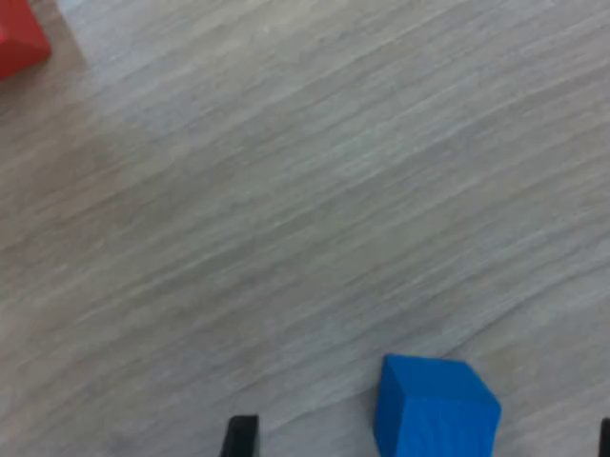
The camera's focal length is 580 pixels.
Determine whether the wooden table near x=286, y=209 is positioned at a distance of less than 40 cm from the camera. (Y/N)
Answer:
Y
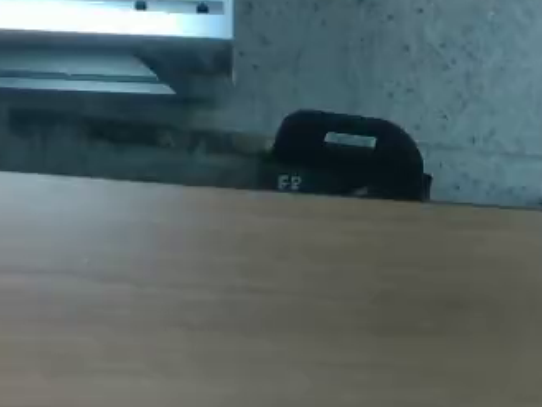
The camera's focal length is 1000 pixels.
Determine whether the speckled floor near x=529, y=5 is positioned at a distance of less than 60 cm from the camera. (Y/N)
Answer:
N
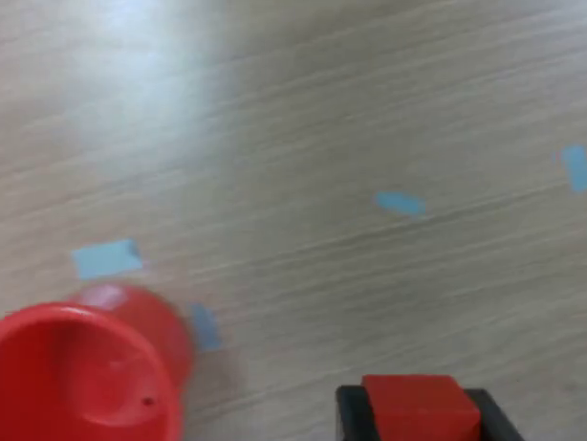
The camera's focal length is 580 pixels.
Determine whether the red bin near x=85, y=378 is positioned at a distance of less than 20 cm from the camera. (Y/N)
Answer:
N
